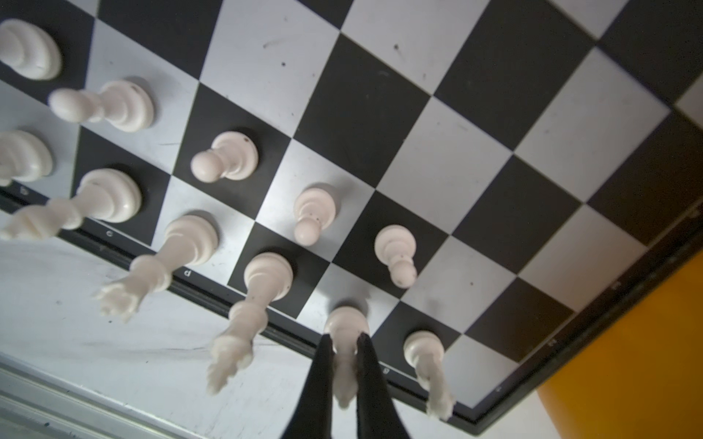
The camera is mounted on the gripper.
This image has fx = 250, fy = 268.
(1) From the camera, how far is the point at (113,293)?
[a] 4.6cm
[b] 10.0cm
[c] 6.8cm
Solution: [c] 6.8cm
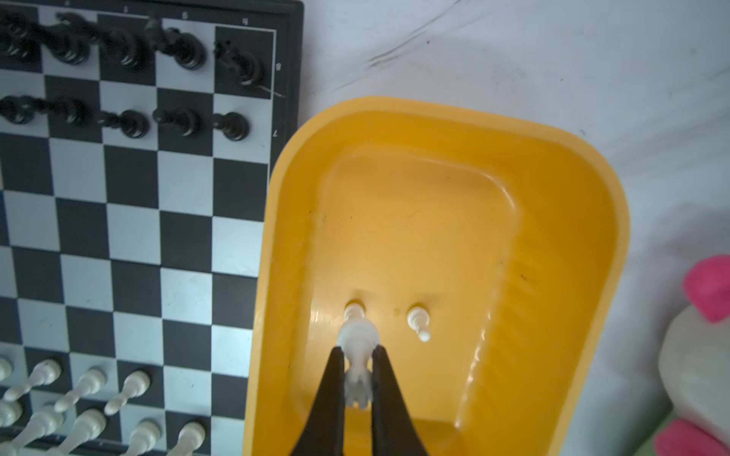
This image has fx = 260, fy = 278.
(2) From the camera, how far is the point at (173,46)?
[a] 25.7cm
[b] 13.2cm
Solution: [b] 13.2cm
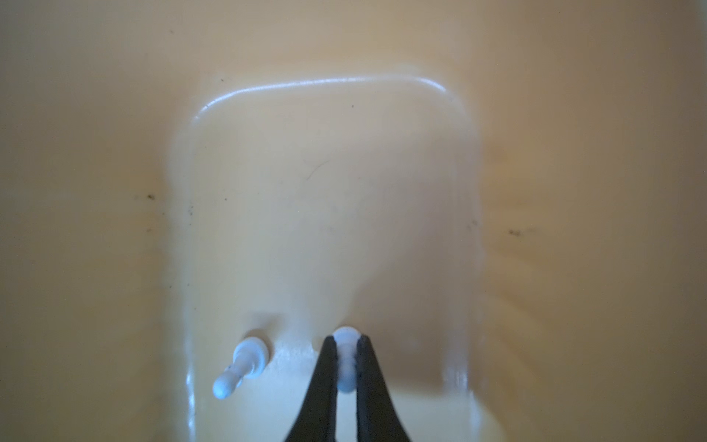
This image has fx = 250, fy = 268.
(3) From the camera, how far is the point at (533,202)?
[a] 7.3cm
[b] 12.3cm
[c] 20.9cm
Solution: [a] 7.3cm
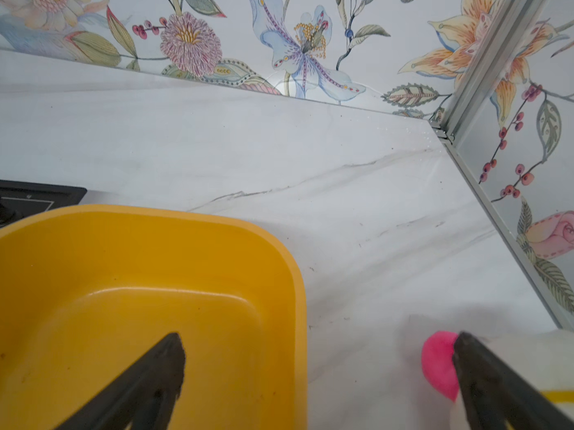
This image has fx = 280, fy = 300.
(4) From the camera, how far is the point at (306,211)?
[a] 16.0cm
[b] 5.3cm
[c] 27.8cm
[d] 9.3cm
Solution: [c] 27.8cm
